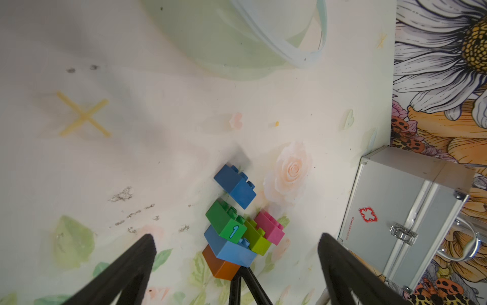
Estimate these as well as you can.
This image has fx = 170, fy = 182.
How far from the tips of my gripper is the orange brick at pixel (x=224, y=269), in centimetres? 12 cm
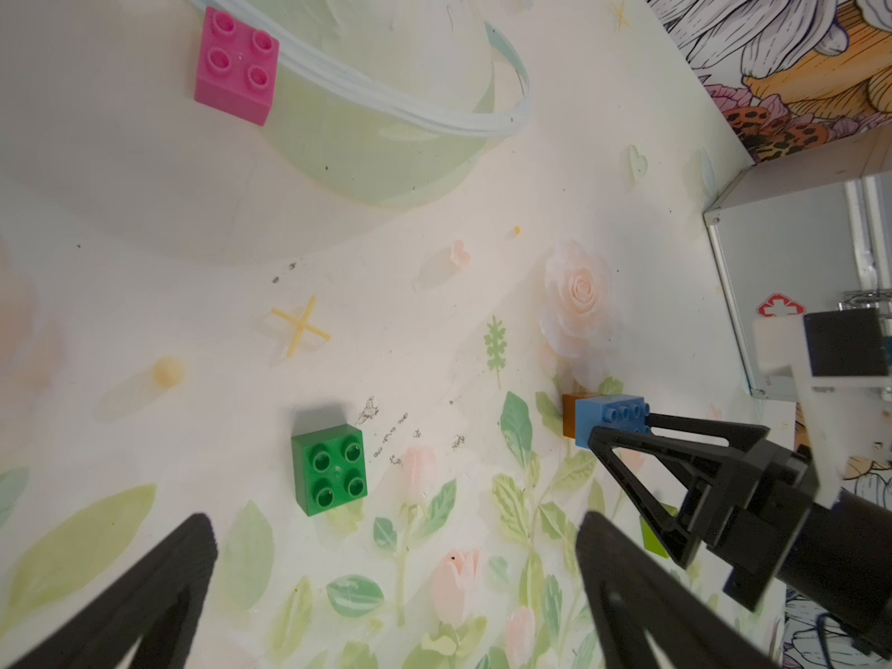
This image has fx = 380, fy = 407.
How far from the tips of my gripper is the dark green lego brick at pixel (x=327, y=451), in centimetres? 9 cm
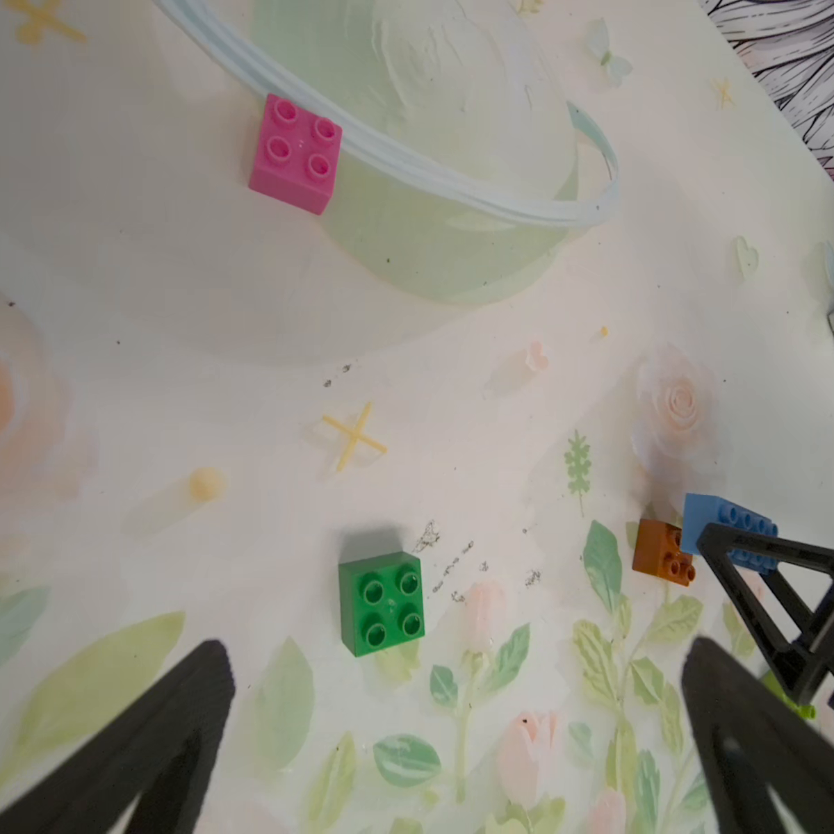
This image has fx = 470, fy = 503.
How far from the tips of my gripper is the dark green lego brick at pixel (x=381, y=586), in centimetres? 11 cm
